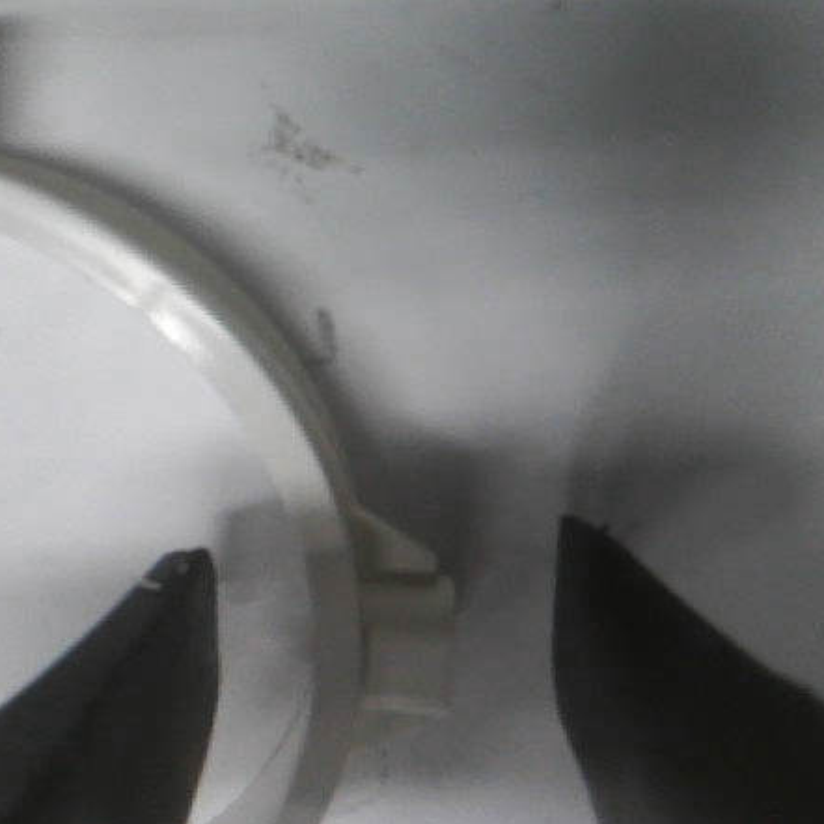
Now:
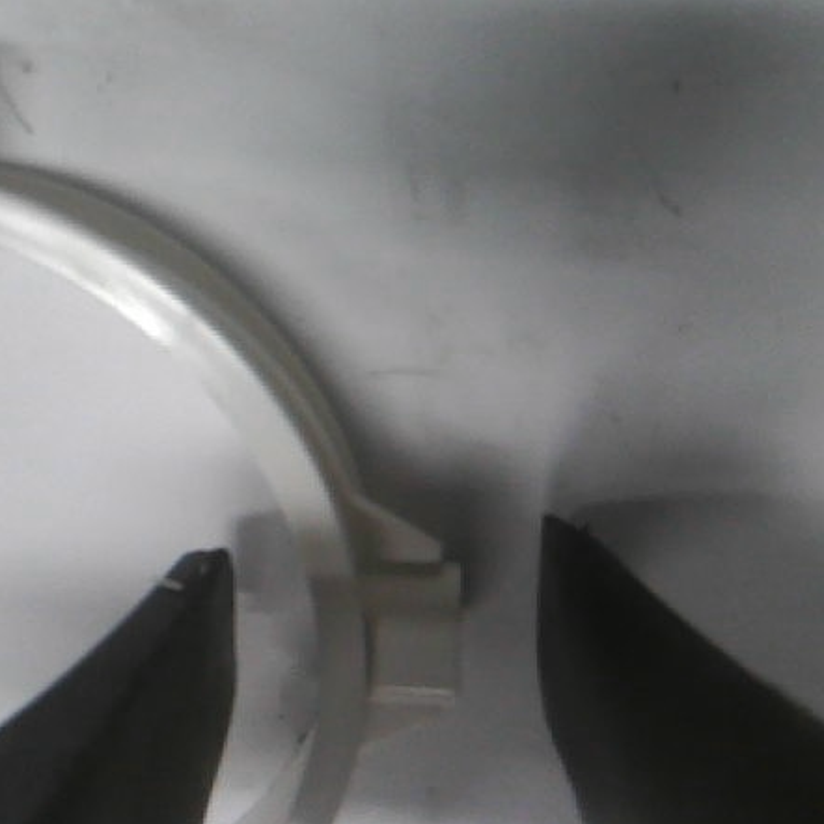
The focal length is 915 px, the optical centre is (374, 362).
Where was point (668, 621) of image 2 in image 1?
on the gripper
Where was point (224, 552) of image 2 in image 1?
on the gripper
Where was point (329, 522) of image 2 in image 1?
moved
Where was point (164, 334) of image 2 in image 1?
moved
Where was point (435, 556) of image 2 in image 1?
moved
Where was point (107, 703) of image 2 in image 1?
on the gripper
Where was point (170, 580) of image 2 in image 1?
on the gripper
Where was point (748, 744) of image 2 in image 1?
on the gripper
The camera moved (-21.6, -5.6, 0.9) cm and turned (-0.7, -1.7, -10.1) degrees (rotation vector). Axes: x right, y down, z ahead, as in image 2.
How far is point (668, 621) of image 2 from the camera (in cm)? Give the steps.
In image 1: it moves with the camera, so can't triangulate
Depth ≈ 9.0 cm
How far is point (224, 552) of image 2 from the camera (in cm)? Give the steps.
In image 1: it moves with the camera, so can't triangulate
Depth ≈ 11.3 cm
